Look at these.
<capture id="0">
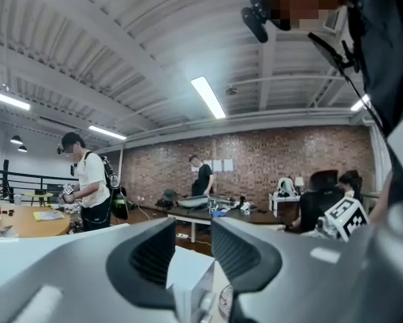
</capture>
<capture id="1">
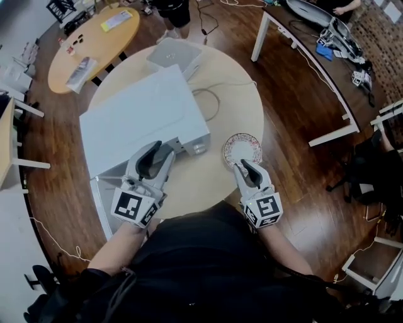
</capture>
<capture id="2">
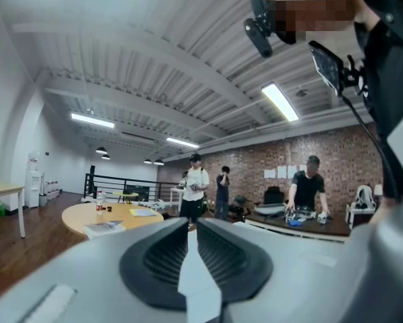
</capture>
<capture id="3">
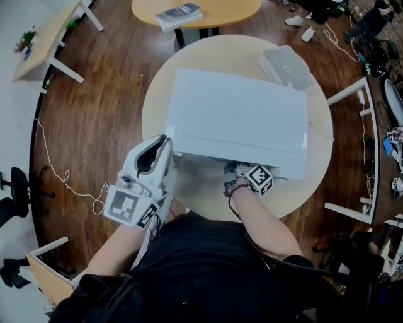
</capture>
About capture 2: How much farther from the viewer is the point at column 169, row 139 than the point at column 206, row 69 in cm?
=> 199
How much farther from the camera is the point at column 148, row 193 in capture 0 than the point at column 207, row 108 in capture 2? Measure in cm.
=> 83
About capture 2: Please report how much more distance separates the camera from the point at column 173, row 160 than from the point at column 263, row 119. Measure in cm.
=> 218
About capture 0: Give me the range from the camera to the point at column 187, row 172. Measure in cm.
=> 327
